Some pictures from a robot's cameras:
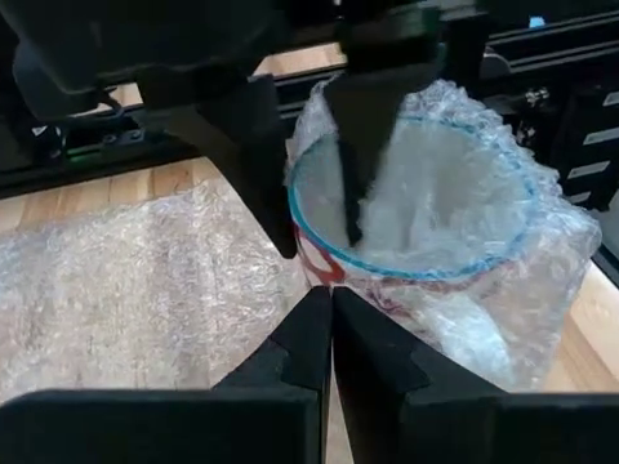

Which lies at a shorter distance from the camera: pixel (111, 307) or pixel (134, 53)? pixel (134, 53)
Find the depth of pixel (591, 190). 47.5 cm
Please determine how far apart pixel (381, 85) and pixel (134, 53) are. 7.6 cm
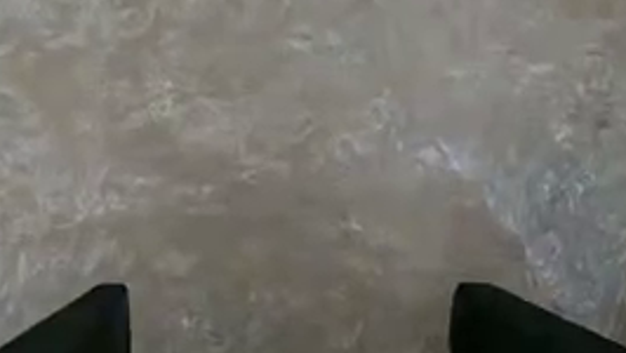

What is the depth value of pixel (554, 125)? 12.3 cm
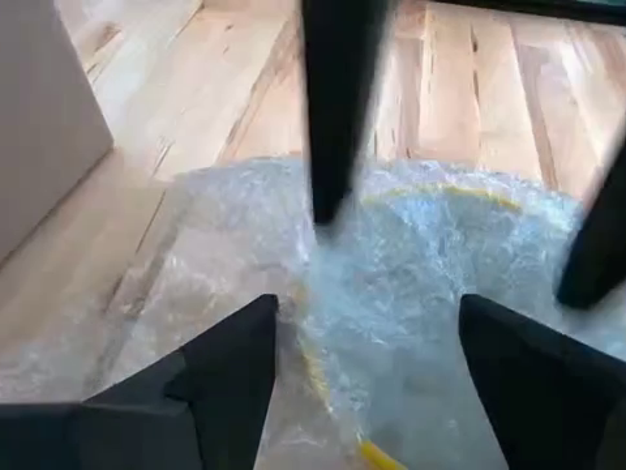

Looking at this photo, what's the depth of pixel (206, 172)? 27.3 cm
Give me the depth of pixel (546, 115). 33.1 cm
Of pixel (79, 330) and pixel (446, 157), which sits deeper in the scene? pixel (446, 157)
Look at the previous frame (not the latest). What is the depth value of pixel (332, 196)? 11.8 cm
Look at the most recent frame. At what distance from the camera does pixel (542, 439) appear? 6.9 cm
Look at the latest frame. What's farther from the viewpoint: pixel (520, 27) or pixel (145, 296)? pixel (520, 27)
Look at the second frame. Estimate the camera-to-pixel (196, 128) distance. 11.6 cm
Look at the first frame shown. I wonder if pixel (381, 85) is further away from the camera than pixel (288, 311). no
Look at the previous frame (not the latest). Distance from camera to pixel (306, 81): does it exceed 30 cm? no
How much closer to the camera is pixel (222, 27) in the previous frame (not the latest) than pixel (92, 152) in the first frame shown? 21.7 cm
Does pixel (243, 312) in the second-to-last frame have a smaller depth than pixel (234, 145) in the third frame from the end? yes
